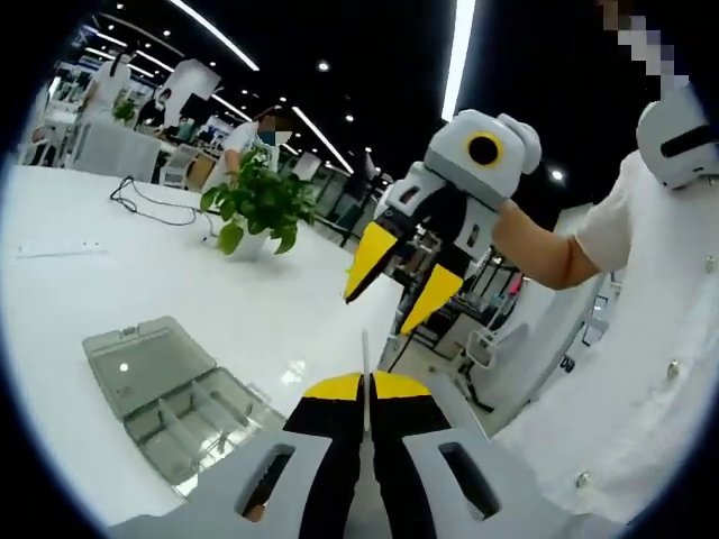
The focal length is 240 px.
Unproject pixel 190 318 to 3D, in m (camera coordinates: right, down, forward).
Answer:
(-0.295, 0.085, 0.316)

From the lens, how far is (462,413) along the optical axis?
23.6 cm

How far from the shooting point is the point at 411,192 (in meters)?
0.165

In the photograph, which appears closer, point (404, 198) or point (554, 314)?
point (404, 198)

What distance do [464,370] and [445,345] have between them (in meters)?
0.436

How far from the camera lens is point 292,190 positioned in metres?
0.615

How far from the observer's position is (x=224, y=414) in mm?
209

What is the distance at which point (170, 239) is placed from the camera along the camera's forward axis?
0.468m

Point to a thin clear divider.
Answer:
[364,357]

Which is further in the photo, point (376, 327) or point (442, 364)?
point (442, 364)

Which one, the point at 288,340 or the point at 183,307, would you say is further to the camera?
the point at 288,340

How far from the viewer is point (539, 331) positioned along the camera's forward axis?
1.780 meters

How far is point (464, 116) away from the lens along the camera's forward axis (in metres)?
0.130

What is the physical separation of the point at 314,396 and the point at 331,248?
158.7 cm

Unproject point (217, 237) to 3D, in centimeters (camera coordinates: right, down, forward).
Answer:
(-48.6, -10.2, 67.0)

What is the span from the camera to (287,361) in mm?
381

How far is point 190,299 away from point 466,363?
304.2cm

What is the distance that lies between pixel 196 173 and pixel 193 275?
458.7 cm
